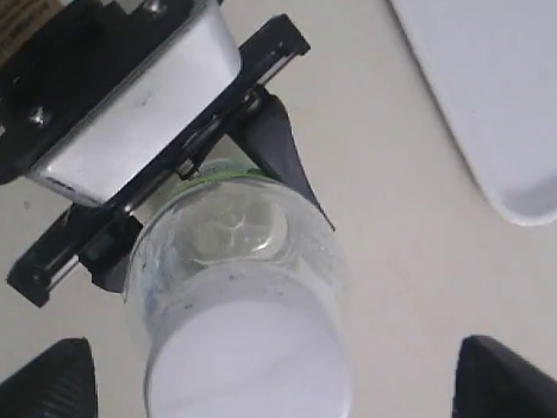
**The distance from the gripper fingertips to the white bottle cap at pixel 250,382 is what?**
Roughly 0.2 inches.

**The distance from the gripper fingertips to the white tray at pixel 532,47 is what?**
Roughly 13.4 inches.

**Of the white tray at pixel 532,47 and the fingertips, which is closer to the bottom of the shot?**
The fingertips.

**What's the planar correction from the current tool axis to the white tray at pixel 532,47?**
Right: 6.7 inches / up: 1.7 inches.

